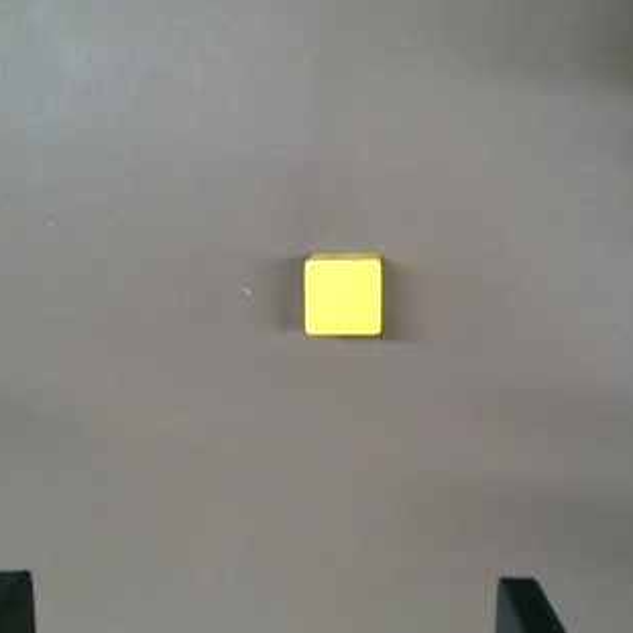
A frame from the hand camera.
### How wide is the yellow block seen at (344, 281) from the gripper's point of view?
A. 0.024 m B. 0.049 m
B

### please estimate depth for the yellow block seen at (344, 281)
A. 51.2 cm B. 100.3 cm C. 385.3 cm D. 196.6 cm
A

